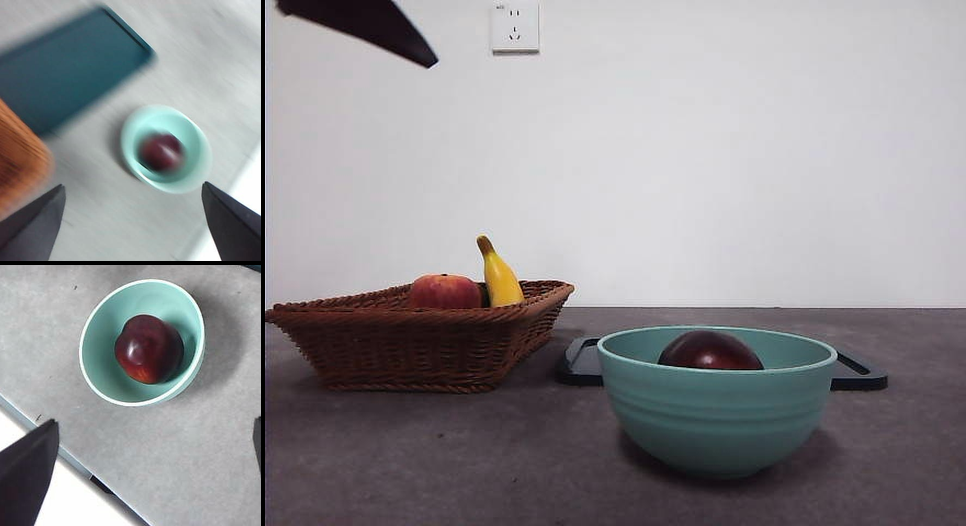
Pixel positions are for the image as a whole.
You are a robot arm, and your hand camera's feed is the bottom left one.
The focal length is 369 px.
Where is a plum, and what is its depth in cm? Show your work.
Pixel: (148, 348)
Edge pixels: (120, 334), (179, 366)
Size in pixels = sqrt((179 - 120)^2 + (366 - 334)^2) = 67 px
Physical size ≈ 6.3 cm
Depth = focal length * physical size / size in pixels = 369 * 6.3 / 67 = 34.7 cm
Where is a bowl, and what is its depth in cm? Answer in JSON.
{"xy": [102, 330], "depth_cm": 37.4}
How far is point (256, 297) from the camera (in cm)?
36.2
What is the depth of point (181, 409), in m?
0.349
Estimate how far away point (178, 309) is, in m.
0.361
